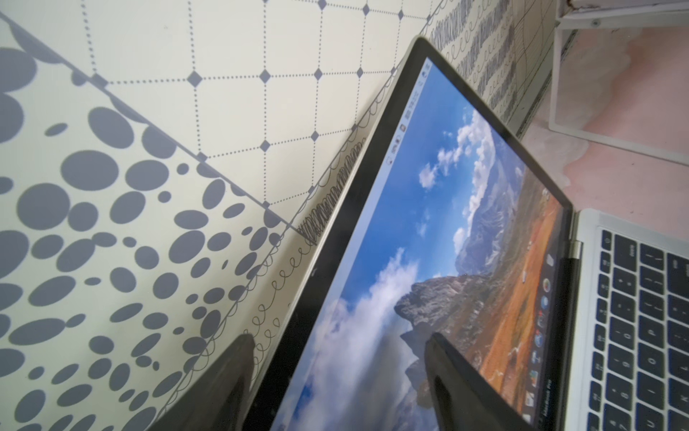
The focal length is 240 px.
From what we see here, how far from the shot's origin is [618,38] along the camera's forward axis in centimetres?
39.7

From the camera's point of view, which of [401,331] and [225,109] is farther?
[225,109]

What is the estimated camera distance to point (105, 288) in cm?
14.3

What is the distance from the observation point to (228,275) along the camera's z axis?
0.19 m

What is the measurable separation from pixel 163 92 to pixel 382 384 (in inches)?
7.25

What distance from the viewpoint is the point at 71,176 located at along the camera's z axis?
122mm

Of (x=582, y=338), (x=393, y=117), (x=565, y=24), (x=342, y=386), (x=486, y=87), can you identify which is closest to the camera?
(x=342, y=386)

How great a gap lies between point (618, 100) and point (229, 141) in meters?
0.53

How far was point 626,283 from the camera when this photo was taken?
0.627 feet

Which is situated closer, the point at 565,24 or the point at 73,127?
the point at 73,127

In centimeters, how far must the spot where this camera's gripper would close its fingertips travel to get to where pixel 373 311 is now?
2.8

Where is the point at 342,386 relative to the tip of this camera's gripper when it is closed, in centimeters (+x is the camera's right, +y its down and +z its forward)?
(0.1, 2.3, 1.2)

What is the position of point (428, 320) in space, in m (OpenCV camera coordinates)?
(0.048, 0.056, 0.131)

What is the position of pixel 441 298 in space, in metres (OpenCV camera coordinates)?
(0.058, 0.047, 0.138)

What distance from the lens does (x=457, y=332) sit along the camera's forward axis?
14.0 centimetres

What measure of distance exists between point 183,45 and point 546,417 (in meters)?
0.32

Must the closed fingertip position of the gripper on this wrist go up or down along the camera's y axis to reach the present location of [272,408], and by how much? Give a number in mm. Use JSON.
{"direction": "down", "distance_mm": 22}

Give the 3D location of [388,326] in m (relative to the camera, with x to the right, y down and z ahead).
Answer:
(0.024, 0.054, 0.120)

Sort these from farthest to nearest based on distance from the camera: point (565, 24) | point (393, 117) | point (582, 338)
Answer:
point (565, 24) → point (582, 338) → point (393, 117)

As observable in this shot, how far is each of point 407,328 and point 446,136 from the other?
0.364 feet

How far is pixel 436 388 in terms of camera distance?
8.6 centimetres

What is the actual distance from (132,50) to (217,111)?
0.04 metres

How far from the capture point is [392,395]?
0.12 m

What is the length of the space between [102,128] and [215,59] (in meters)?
0.07

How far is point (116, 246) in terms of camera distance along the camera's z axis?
0.14 metres

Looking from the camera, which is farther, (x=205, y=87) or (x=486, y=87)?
(x=486, y=87)

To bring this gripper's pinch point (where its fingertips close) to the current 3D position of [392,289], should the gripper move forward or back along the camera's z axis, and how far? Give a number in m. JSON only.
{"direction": "forward", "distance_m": 0.029}
